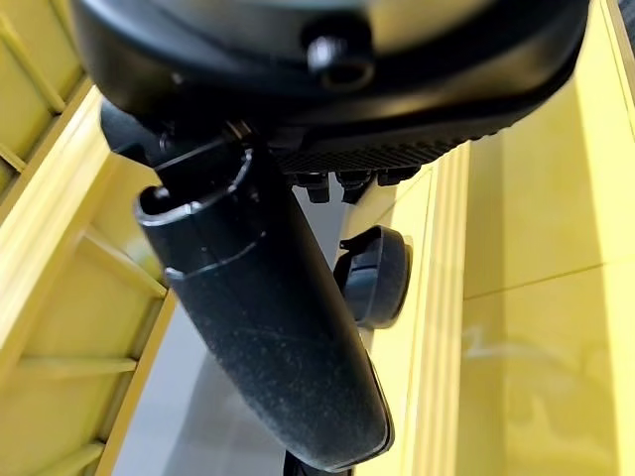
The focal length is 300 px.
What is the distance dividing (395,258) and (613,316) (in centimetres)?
40.2

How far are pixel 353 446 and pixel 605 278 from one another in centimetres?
63.6

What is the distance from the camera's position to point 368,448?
0.302 ft

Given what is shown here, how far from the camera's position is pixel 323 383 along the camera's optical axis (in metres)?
0.078

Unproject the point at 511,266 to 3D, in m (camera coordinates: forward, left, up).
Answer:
(0.682, -0.437, -0.044)

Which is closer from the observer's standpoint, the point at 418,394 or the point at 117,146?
the point at 117,146

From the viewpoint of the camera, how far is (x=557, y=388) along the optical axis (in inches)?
20.40

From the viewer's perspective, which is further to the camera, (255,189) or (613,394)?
(613,394)

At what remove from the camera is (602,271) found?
0.515 meters

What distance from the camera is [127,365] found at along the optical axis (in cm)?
40.3

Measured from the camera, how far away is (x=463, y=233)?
15.43 inches

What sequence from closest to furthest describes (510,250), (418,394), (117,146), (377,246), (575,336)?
(117,146) < (418,394) < (377,246) < (575,336) < (510,250)

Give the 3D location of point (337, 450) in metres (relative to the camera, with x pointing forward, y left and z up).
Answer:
(0.089, -0.006, -0.060)

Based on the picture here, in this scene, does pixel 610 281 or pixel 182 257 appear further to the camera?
pixel 610 281

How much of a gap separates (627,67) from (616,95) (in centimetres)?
7.6

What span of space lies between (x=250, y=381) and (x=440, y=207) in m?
0.371

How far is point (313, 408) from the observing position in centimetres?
8.1

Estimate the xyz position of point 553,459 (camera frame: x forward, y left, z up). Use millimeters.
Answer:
(489, -386, -352)

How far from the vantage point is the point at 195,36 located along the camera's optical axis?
1.79 inches

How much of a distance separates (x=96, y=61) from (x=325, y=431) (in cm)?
9.9

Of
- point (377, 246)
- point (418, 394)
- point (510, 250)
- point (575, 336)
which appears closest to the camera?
point (418, 394)

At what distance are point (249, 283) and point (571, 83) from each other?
0.943 m

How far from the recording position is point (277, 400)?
0.078 m
